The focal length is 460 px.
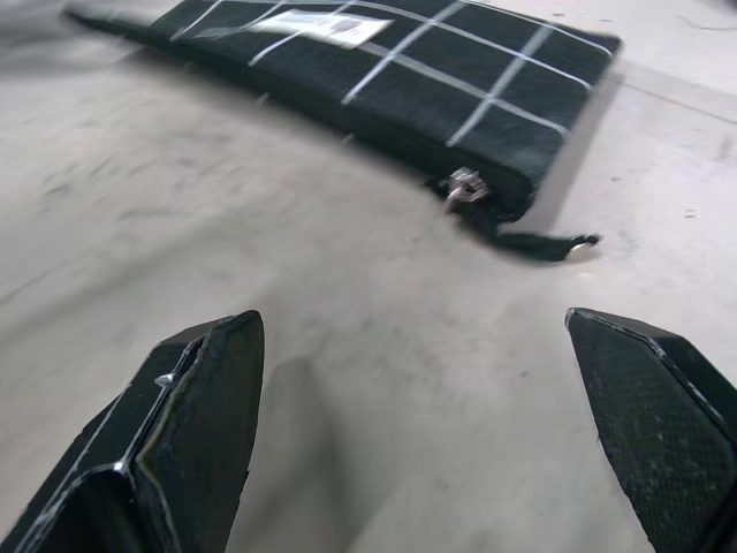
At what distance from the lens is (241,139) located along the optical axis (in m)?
0.17

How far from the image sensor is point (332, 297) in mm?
126

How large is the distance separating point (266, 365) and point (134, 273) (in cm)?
5.1

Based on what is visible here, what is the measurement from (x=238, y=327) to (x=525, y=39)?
0.17m

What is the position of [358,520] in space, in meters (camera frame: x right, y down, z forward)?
(-0.001, 0.049, 0.091)

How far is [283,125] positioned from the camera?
0.17 m

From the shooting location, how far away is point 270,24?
0.18m

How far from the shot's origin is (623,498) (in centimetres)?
9.5

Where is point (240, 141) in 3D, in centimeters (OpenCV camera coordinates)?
(-4.6, -5.1, 16.8)

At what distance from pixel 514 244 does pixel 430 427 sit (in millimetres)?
65

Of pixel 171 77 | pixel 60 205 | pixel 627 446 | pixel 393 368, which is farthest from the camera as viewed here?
pixel 171 77

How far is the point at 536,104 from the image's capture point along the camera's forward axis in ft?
0.52

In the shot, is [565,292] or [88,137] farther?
[88,137]

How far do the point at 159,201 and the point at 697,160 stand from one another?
0.637ft

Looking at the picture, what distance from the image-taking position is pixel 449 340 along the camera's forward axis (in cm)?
11.8

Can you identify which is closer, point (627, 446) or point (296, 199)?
point (627, 446)

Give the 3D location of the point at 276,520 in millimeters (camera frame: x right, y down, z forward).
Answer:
(-18, 49, 91)

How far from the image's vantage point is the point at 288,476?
3.79 inches

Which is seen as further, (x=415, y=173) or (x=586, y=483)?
(x=415, y=173)

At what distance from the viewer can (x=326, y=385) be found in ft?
0.36

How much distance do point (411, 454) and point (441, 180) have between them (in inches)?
3.56

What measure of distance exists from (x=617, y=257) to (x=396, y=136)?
0.259ft

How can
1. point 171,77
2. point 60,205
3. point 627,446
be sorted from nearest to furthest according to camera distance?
1. point 627,446
2. point 60,205
3. point 171,77
